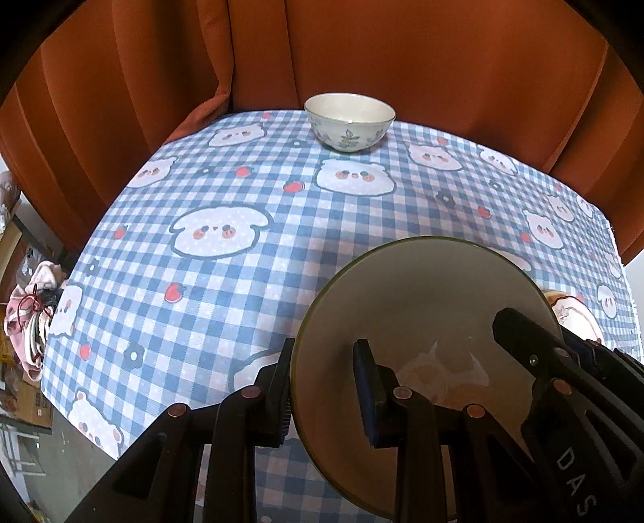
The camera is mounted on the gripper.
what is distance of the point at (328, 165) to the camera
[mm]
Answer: The point at (328, 165) sits about 305 mm away.
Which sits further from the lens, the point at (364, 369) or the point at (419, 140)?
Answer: That would be the point at (419, 140).
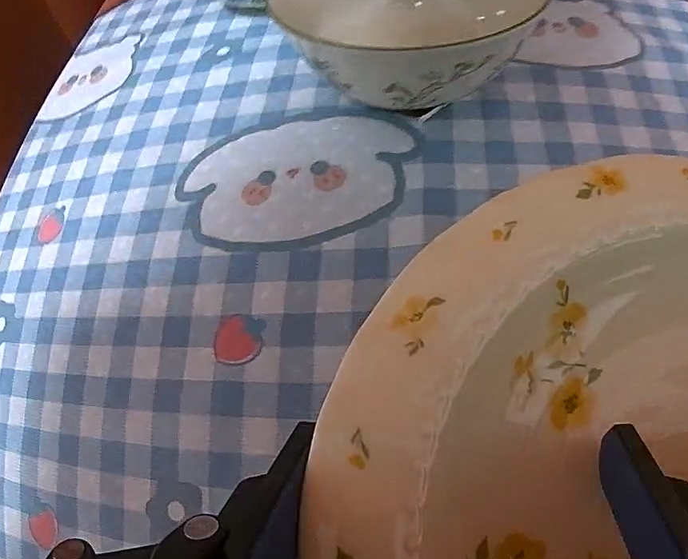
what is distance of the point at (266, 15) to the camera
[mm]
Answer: The point at (266, 15) sits about 300 mm away.
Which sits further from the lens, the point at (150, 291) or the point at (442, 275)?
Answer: That would be the point at (150, 291).
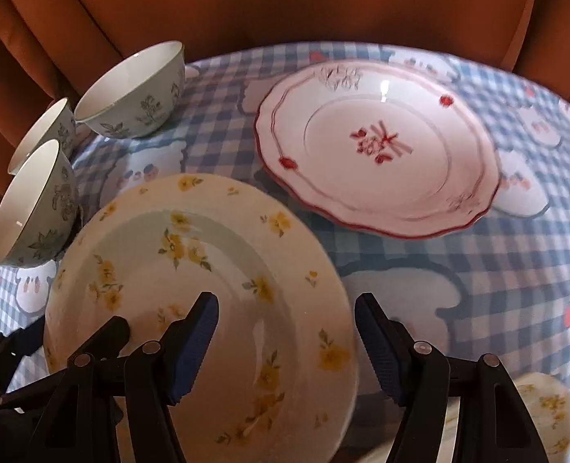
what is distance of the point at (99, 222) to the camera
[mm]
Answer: The point at (99, 222) sits about 139 mm away.
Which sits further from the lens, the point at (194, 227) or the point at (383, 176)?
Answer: That would be the point at (383, 176).
